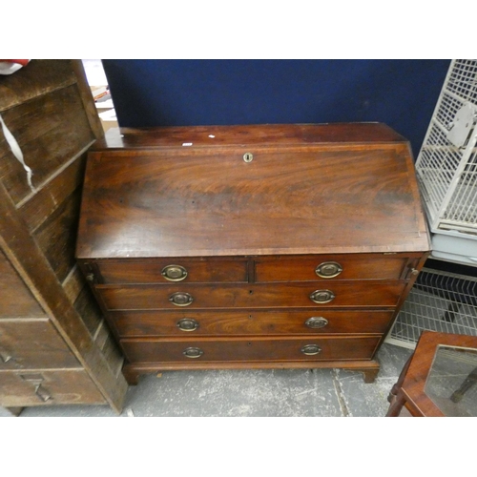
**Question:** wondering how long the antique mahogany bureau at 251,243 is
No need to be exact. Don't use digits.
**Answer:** One hundred eighteen centimetres

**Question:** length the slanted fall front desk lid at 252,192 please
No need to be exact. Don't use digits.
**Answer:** One hundred nine centimetres

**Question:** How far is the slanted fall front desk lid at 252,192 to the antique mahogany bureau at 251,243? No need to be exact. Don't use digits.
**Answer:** Eighteen centimetres

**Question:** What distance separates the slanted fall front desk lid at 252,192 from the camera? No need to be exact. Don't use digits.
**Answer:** One hundred thirteen centimetres

